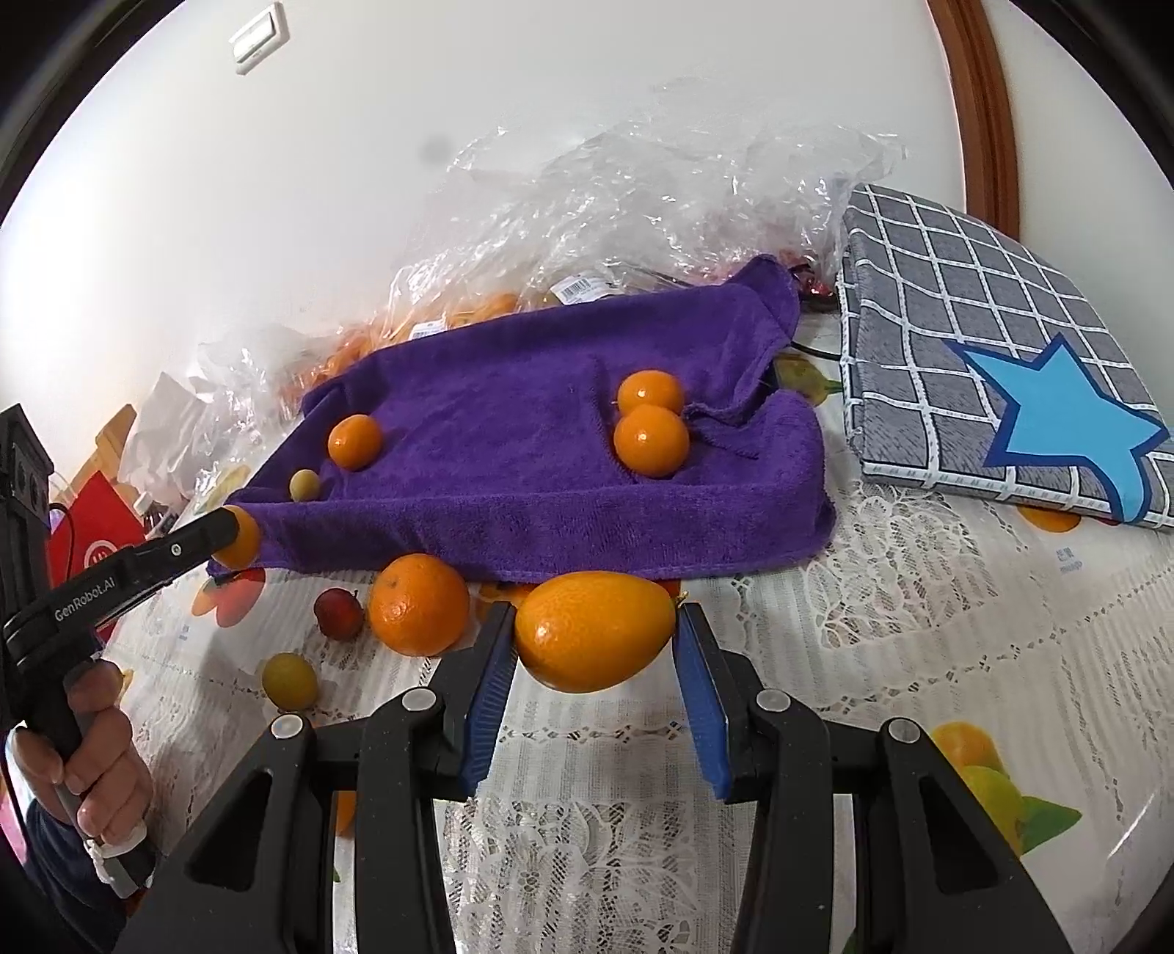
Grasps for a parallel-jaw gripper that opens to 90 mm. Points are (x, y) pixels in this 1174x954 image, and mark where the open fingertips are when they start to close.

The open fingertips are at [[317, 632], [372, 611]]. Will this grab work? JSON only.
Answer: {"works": true}

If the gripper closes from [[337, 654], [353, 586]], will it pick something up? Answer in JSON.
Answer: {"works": true}

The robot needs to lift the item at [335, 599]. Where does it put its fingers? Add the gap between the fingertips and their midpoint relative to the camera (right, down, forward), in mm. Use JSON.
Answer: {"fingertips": [[311, 637], [379, 600]], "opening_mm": 43, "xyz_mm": [-116, 56, 181]}

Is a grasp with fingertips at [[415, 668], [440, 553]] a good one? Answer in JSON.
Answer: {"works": false, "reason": "blocked"}

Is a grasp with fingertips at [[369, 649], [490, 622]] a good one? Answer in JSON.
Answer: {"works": true}

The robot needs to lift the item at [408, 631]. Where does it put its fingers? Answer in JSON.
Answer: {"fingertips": [[358, 611], [518, 615]]}

